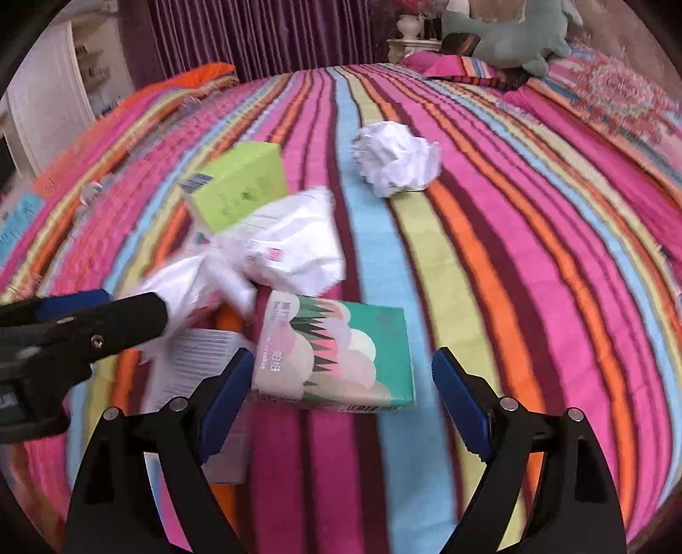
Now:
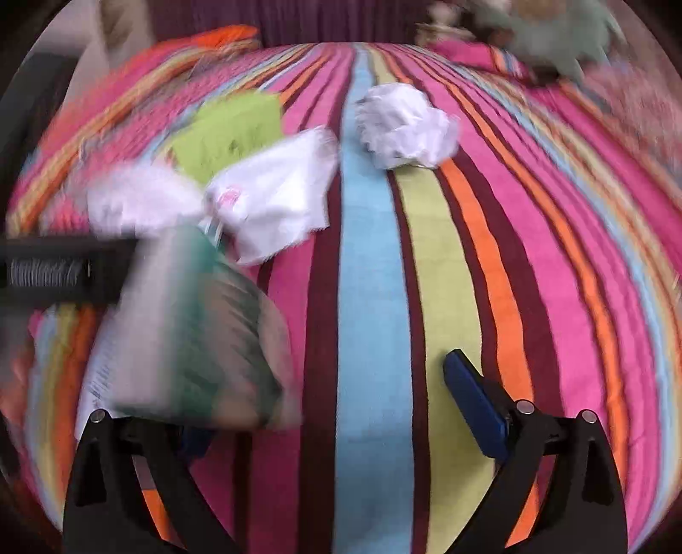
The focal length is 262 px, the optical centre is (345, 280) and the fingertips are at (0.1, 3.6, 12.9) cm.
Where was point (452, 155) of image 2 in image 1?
[437, 175]
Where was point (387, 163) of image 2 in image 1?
[384, 192]
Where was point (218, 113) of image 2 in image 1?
[225, 165]
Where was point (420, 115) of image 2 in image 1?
[407, 149]
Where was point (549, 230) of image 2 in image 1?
[526, 226]
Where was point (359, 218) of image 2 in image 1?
[369, 242]
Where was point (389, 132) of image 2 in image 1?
[383, 167]
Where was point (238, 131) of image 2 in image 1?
[248, 180]
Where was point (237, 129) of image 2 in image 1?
[247, 179]
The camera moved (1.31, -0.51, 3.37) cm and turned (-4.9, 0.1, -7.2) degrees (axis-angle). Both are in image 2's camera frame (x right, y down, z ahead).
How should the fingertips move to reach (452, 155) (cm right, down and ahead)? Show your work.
In image 1: (437, 175)
Lens distortion: too large to triangulate
Estimated depth ≈ 19.4 cm
Right of the camera ≈ 9.3 cm
Down from the camera ≈ -10.8 cm
From the fingertips = (right, down, depth) - fingertips = (9.3, -10.8, 19.4) - (0.1, 3.6, 12.9) = (9.2, -14.4, 6.5) cm
If I closed now, would that point be between the fingertips? no
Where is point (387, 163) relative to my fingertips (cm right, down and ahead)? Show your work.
In image 1: (384, 192)
Lens distortion: small
With the camera's turn undone = (384, 192) rotated by (4.9, -0.1, 7.2) degrees = (397, 172)
Shift in x = 397 - 387 = 10 px
Pixels from centre = 397 - 345 = 52 px
Depth = (focal length · move right - pixels from centre · move ahead) / shift = (262 · 1.31 - 52 · 3.37) / 10 = (343.22 - 175.24) / 10 = 167.98 / 10 = 16.8 cm
Right of the camera ≈ 2.9 cm
Down from the camera ≈ -8.2 cm
From the fingertips = (right, down, depth) - fingertips = (2.9, -8.2, 16.8) - (0.1, 3.6, 12.9) = (2.8, -11.8, 3.9) cm
If I closed now, would that point be between the fingertips? no
